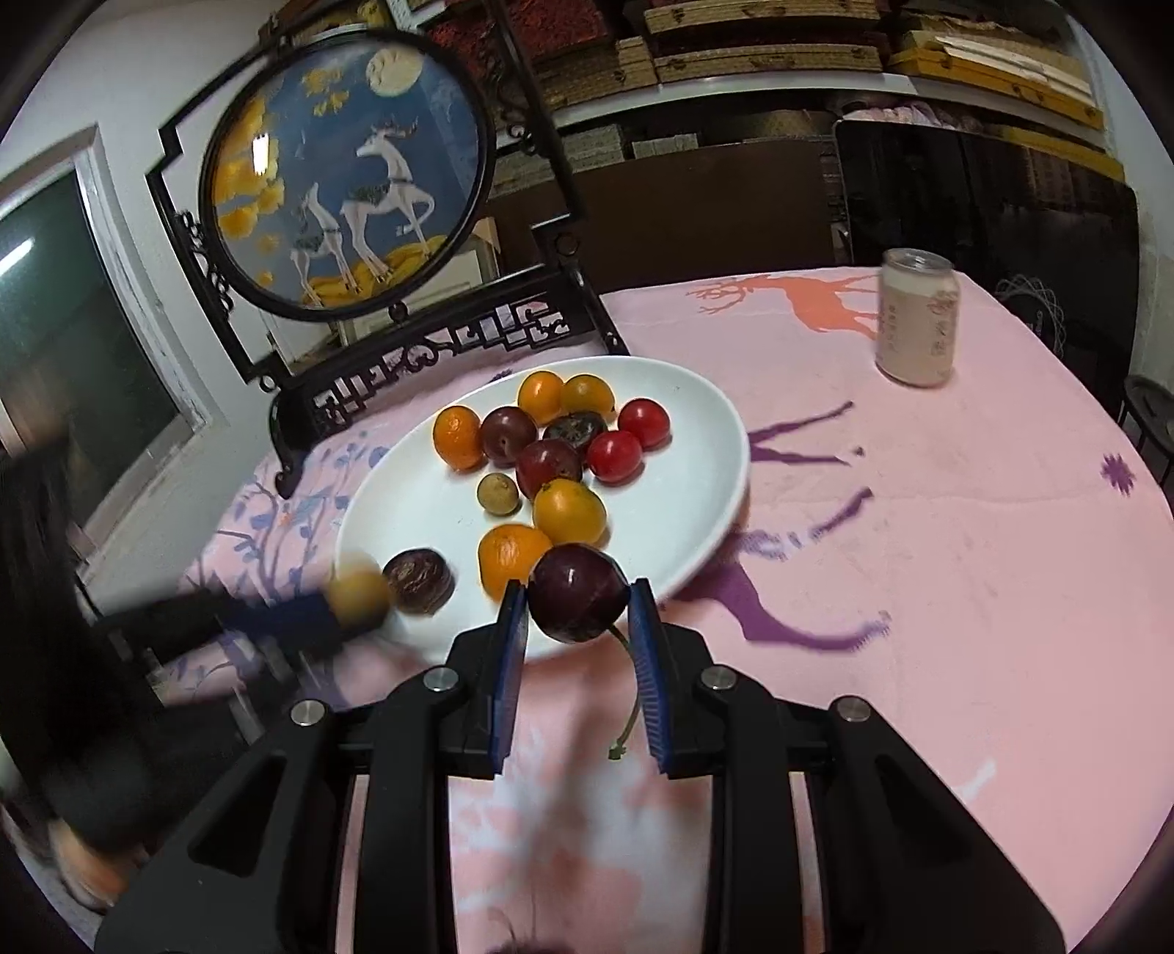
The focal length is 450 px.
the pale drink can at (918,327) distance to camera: 22.9 centimetres
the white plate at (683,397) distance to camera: 28.8 centimetres
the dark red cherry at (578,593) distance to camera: 11.7 centimetres
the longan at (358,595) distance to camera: 14.4 centimetres
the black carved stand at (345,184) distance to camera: 31.0 centimetres
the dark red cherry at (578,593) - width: 2.8 centimetres
